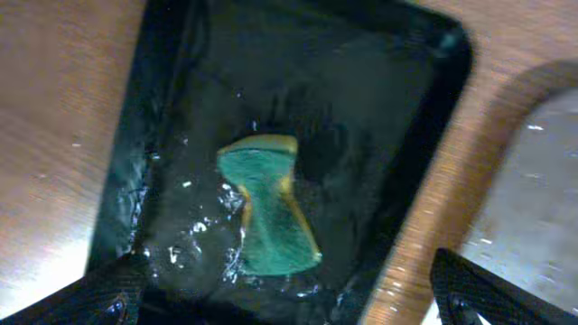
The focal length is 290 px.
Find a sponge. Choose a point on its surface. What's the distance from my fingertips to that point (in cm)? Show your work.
Where the fingertips would meet: pixel (287, 266), depth ≈ 9.5 cm
Sponge: pixel (266, 212), depth ≈ 19.2 cm
Ahead = object depth - fingertip depth = 19.2 - 9.5 = 9.7 cm
Right of the fingertips ≈ -1.4 cm
Down from the fingertips ≈ -0.1 cm
Straight-line distance = sqrt(ahead^2 + right^2 + down^2) = sqrt(9.7^2 + (-1.4)^2 + (-0.1)^2) = 9.8 cm
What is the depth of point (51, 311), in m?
0.061
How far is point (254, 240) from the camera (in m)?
0.198
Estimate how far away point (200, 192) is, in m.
0.226
